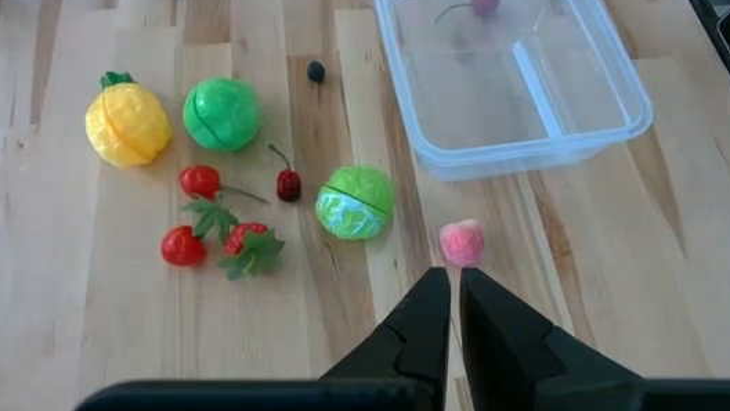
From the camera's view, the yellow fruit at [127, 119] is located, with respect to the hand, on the left.
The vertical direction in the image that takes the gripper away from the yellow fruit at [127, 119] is down.
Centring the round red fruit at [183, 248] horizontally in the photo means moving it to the right.
